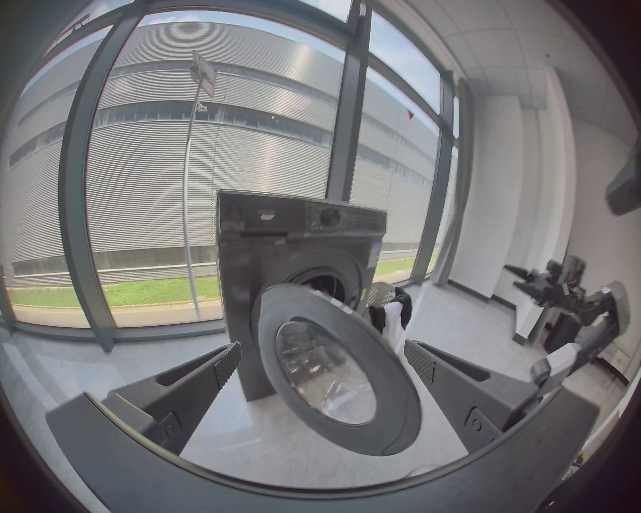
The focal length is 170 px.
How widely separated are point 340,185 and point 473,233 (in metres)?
2.133

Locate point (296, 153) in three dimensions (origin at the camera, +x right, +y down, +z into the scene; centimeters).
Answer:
(-13.7, -61.3, 94.5)

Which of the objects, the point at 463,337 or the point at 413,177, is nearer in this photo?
the point at 463,337

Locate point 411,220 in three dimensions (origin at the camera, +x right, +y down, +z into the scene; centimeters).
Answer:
(100.5, -38.7, 177.1)

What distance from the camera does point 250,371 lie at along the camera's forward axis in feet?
1.765

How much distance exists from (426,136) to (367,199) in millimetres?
1224

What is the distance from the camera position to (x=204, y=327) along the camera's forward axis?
0.930 m

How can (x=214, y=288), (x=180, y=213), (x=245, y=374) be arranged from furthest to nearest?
1. (x=214, y=288)
2. (x=180, y=213)
3. (x=245, y=374)

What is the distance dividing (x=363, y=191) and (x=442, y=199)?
128.9cm

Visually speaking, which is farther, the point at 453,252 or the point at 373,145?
the point at 453,252

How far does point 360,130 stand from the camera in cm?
106.8

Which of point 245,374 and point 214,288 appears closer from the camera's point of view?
point 245,374

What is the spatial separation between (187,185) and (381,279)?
6.002 feet

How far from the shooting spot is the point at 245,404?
598mm

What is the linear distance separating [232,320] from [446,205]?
2.679m

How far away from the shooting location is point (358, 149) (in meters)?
1.112

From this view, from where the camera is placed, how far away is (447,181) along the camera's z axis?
1.712 m

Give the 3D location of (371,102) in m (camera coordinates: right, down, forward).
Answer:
(0.391, -1.177, 1.031)

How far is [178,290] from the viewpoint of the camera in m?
0.847

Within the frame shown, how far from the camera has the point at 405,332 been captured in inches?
47.90

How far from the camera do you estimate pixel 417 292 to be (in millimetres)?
1953

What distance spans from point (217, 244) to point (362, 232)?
0.454m

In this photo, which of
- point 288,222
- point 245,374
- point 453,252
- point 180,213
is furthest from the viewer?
point 453,252
